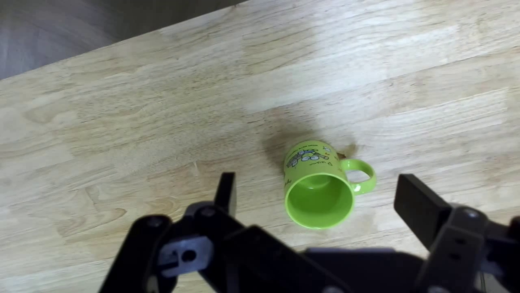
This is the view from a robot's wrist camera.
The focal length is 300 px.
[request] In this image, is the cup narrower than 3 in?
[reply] No.
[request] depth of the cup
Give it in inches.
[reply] 17.0 in.
